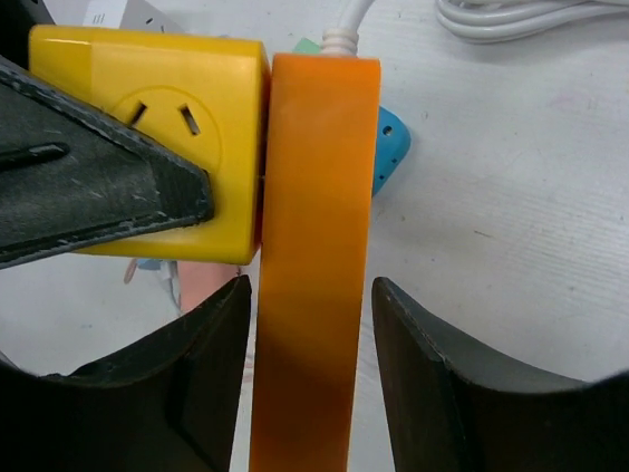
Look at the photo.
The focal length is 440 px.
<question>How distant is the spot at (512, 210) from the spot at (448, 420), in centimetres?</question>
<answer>Close to 20.1 centimetres.</answer>
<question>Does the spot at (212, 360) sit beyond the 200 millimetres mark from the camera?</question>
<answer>no</answer>
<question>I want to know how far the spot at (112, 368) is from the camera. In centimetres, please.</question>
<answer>Close to 7.3 centimetres.</answer>
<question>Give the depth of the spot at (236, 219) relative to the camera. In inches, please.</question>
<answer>The depth is 4.5 inches.</answer>
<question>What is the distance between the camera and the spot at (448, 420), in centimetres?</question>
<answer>6.5 centimetres from the camera.</answer>
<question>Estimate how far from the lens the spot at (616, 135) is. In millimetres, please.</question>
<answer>That's 221 millimetres.</answer>
